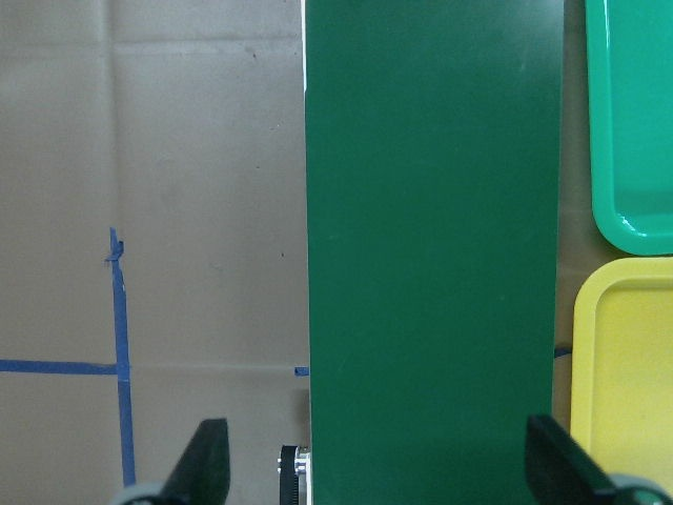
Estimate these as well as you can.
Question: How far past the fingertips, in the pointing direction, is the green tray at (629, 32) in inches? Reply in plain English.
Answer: 7.6 in or so.

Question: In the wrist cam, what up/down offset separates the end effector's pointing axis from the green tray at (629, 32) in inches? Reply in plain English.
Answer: Go 7.7 in up.

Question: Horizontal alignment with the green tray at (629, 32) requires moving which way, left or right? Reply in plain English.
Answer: The answer is right.

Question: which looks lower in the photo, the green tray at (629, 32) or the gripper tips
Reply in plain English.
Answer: In the photo, the gripper tips appear lower than the green tray at (629, 32).

